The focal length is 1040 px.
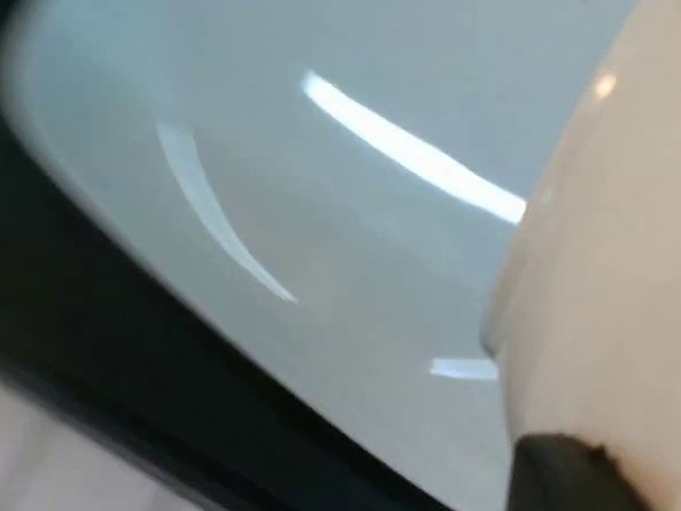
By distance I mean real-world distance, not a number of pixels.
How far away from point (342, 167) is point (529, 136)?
6.6cm

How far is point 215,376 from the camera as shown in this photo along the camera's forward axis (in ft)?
1.16

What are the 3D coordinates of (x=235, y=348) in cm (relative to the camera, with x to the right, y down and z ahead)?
(-3.6, 3.2, 35.5)

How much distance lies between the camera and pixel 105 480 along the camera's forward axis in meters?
0.35

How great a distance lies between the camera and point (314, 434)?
0.36 meters

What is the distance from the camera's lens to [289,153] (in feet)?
1.19

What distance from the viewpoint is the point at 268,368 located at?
357 millimetres

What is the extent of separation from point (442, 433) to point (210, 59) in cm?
15.2

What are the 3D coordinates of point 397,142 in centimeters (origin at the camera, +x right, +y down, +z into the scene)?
(2.0, -3.9, 36.6)

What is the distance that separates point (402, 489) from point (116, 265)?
0.12 metres

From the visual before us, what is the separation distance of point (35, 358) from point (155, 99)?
99mm

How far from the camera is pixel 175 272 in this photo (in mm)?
354

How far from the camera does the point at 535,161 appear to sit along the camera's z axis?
1.221 ft

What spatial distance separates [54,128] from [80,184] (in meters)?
0.02

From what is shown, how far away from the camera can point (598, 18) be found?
37.5 cm

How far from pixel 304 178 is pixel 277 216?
1.6 cm

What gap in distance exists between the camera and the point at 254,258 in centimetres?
35.8

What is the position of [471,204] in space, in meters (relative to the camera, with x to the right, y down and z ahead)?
(0.045, -0.018, 0.368)
